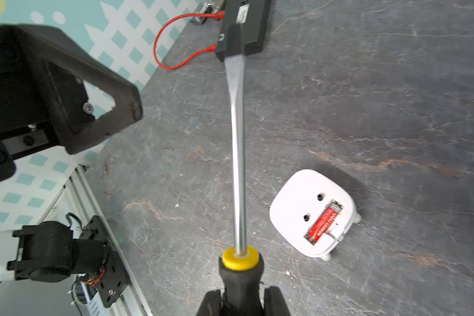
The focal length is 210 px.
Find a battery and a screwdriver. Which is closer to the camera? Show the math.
Battery: at (326, 219), depth ≈ 26.1 cm
Screwdriver: at (240, 262), depth ≈ 8.4 cm
Compare the depths: 8.4 < 26.1
Answer: screwdriver
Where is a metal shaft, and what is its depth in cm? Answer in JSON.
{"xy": [232, 70], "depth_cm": 7.2}
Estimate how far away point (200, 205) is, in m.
0.39
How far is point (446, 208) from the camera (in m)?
0.24
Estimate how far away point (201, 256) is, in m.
0.36
